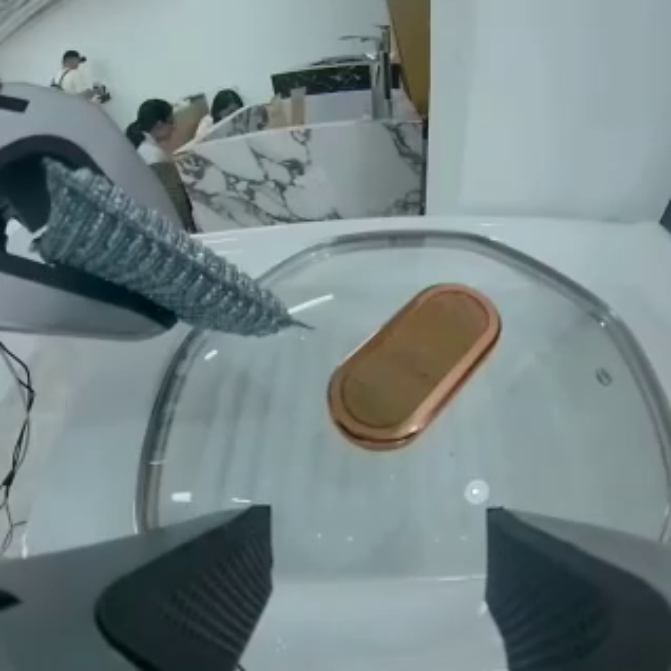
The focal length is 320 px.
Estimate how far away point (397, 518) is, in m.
0.169
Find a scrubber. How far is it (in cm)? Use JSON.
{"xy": [163, 269], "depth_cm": 7.7}
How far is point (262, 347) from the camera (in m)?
0.220
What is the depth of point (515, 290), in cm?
22.9
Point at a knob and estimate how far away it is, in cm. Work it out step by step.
Position in the image: (418, 363)
Opposite edges: (380, 330), (450, 400)
Span in the image = sqrt((450 - 380)^2 + (400 - 330)^2) = 99 px
Real span: about 3.4 cm
Distance = focal length * real span / span in the image = 320 * 3.4 / 99 = 11.0 cm
